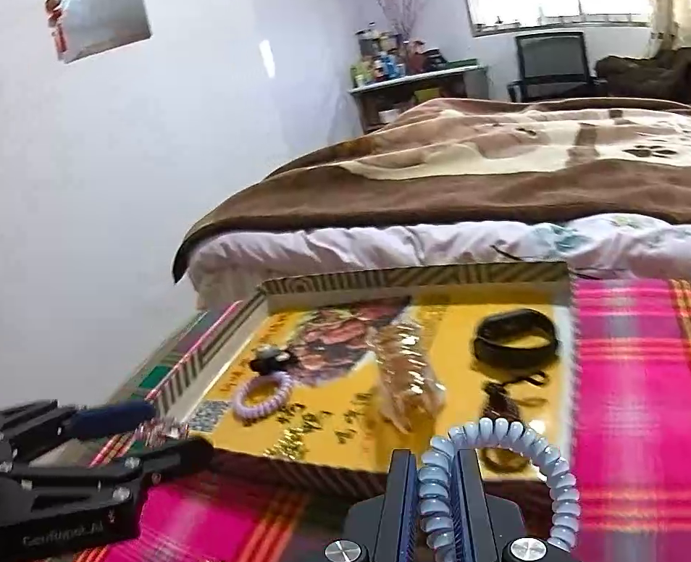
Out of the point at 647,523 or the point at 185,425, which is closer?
the point at 647,523

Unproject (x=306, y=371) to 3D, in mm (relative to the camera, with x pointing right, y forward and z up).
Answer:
(-34, 372, -76)

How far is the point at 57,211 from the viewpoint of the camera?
1.22 meters

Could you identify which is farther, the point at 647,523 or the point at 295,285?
the point at 295,285

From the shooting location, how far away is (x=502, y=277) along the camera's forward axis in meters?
0.38

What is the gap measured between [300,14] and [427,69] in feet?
2.88

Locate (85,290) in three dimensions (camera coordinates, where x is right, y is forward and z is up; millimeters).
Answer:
(-874, 1308, 6)

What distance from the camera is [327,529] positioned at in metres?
0.23

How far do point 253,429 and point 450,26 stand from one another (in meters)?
2.89

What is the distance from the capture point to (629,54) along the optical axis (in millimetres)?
1988

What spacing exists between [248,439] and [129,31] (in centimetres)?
168.5

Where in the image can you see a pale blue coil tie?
[506,440]

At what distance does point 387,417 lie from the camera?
293mm

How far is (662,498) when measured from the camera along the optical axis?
0.17 m

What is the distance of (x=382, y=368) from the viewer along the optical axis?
272 mm

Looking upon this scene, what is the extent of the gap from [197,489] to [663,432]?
12.69 inches

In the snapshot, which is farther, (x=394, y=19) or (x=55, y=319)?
(x=394, y=19)

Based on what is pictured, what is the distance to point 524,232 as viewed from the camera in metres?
0.62
